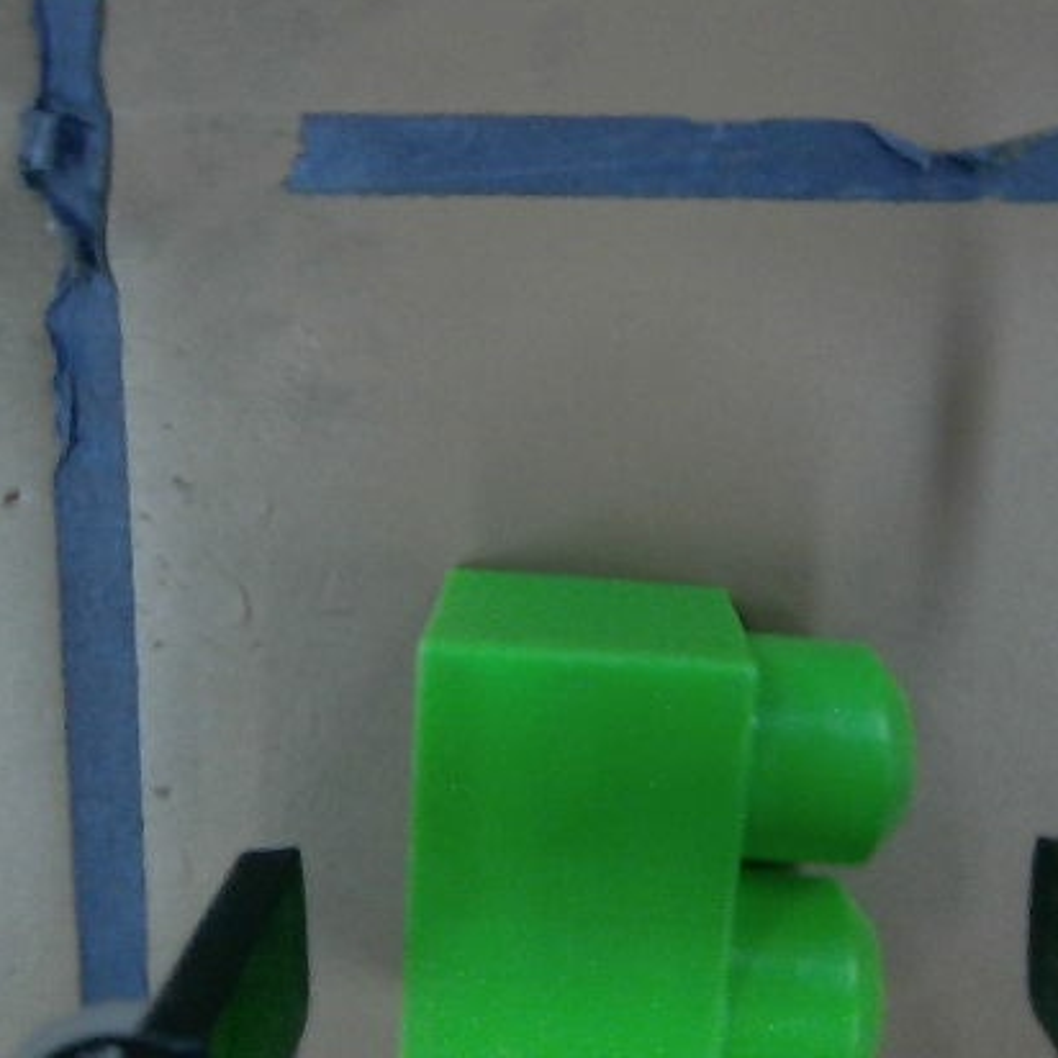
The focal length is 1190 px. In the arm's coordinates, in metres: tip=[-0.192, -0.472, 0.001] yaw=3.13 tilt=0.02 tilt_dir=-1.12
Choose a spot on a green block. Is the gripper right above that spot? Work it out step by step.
Green block: pixel (622, 748)
Going straight down, the gripper lands at: (660, 871)
Error right in the image ≈ -0.005 m
Error up in the image ≈ 0.027 m
Image right, in the arm's axes = (cos(yaw), sin(yaw)) = (cos(3.13), sin(3.13)) = (-1.000, 0.012)
Image up, in the arm's axes = (-sin(yaw), cos(yaw)) = (-0.012, -1.000)
Move = error right × image right + error up × image up = -0.005 × (-1.000, 0.012) + 0.027 × (-0.012, -1.000) = (0.005, -0.027) m
Target = tip + move = (-0.192, -0.472) + (0.005, -0.027) = (-0.187, -0.499) m
Length of the move = √(0.005² + (-0.027)²) = 0.027 m
Lined up (within 0.02 m)? 0.027 ≥ 0.02, so no
